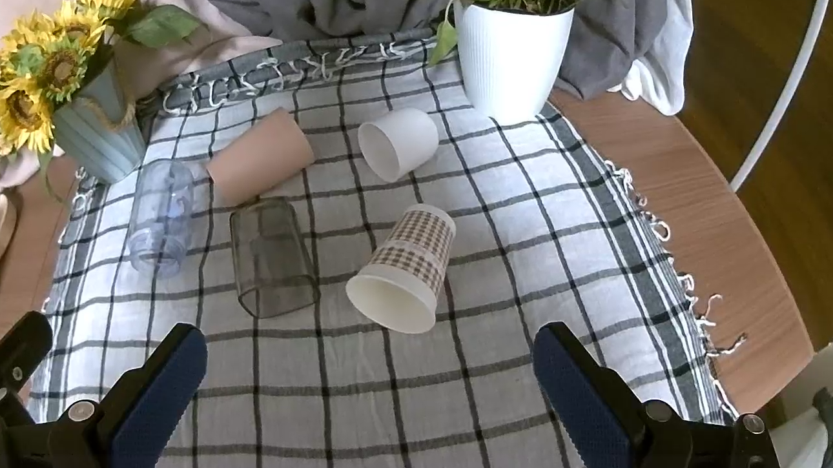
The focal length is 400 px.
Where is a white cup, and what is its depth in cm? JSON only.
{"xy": [396, 142], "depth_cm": 38.4}
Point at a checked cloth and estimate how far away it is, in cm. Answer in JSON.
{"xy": [332, 439], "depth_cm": 27.4}
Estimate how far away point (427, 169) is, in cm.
43.6
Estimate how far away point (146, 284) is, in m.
0.381
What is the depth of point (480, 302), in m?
0.332
